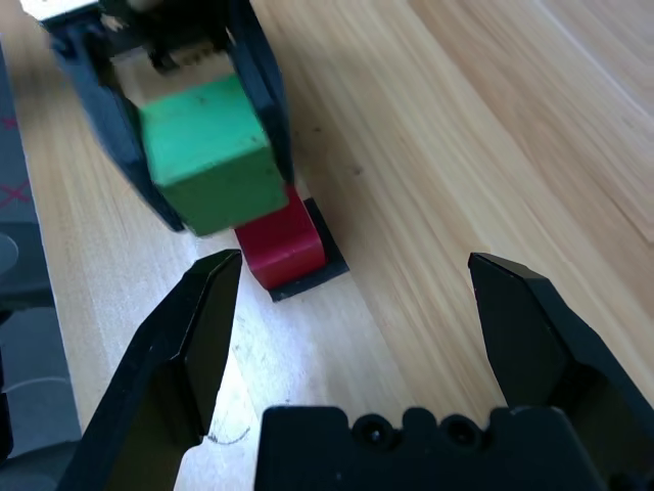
[request] is a 2.7 in opening between the fingers too small for the green block at 215,171? Yes or no?
[reply] no
[request] If the camera stays put, does the green block at 215,171 need to go right or left to end up horizontally centred?
[reply] right
